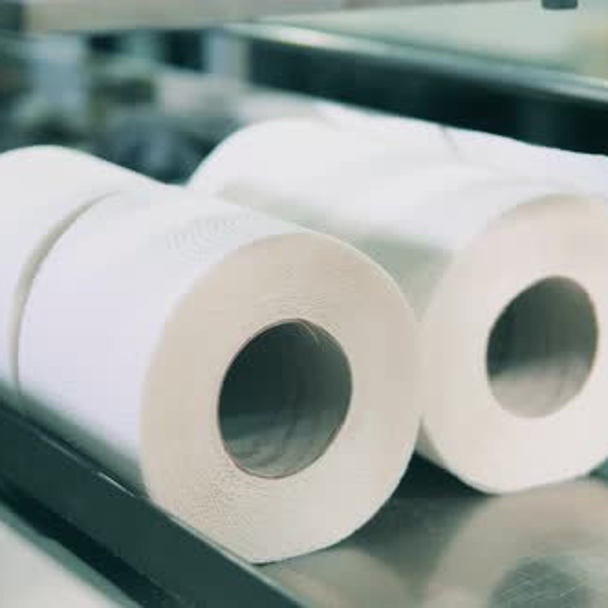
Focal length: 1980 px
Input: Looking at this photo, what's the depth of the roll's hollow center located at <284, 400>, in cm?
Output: 57.6 cm.
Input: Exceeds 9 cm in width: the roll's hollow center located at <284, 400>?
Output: No.
